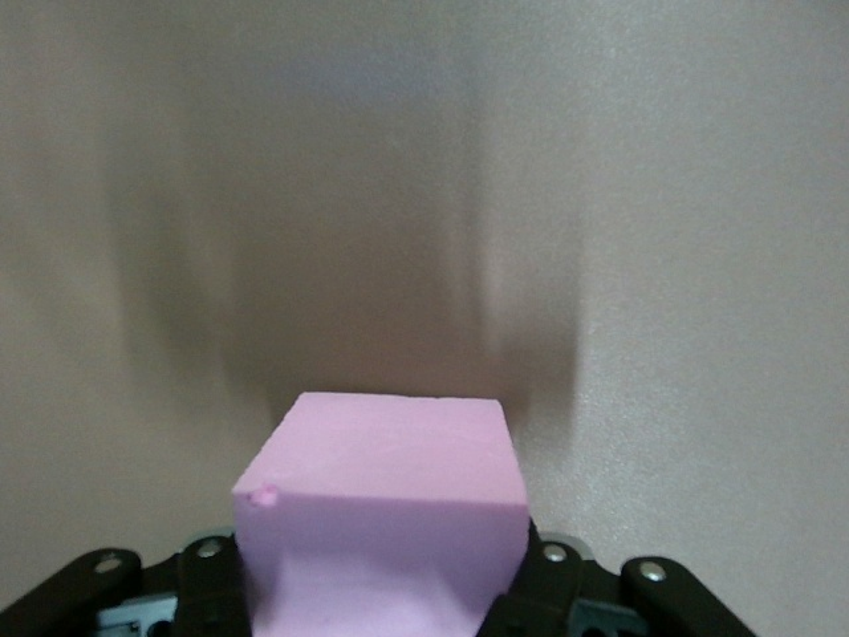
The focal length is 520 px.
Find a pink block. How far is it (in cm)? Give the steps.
Location: (381, 504)
Edges: (235, 514), (528, 514)
Size in the image = 528 - 235 = 293 px
Physical size ~ 6.3 cm
Distance from the camera = focal length * physical size / size in the image = 520 * 6.3 / 293 = 11.2 cm
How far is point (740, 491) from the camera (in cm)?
15.7
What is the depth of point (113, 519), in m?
0.184
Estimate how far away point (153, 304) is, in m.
0.166
